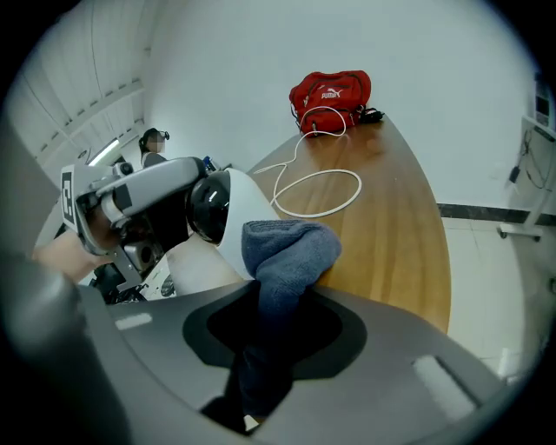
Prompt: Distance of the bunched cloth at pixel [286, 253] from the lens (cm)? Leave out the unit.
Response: 8.8

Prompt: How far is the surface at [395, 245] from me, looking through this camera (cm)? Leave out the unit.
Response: 9.4

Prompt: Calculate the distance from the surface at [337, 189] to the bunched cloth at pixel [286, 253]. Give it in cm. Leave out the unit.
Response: 15.3

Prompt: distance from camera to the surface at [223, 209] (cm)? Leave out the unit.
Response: 9.8

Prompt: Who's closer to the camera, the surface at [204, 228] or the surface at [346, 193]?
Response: surface at [204, 228]

